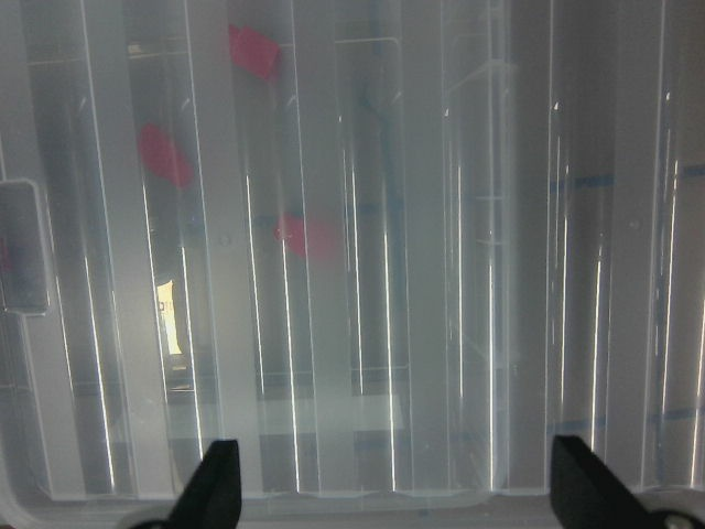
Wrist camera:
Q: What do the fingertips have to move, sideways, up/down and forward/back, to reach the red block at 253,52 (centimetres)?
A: 7.2 left, 17.0 up, 15.6 forward
